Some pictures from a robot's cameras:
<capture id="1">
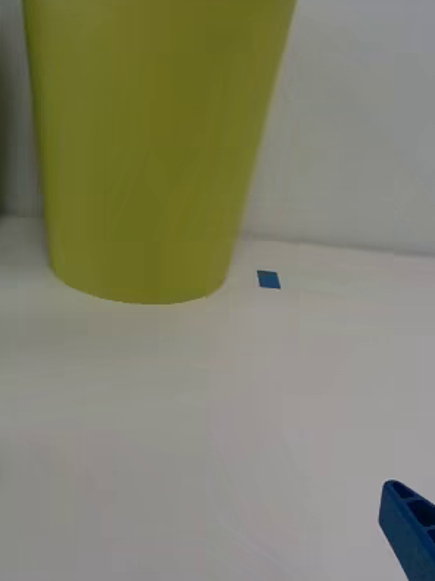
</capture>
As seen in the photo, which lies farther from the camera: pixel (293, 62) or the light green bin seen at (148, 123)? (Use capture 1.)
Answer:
pixel (293, 62)
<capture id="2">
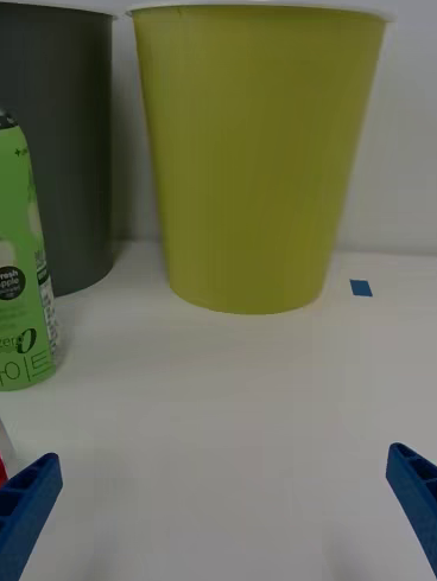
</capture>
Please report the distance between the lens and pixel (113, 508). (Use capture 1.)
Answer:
25.7 cm
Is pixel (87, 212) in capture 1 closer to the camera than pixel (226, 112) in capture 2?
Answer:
no
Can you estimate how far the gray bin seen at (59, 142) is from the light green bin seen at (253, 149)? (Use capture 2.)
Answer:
15.5 cm
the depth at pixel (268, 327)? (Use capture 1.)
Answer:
44.1 cm
